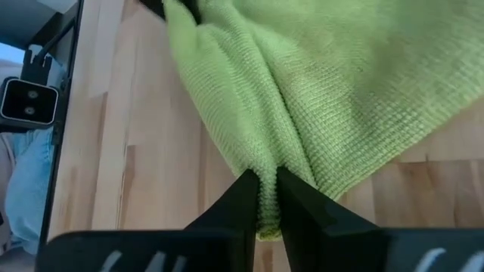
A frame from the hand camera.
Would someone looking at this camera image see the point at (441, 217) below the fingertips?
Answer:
yes
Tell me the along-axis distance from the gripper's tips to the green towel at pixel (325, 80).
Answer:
1.9 centimeters
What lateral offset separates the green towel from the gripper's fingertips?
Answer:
right: 2.6 centimeters
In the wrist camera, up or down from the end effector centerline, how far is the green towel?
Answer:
up: 4.1 centimeters
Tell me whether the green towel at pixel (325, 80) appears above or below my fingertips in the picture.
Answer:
above
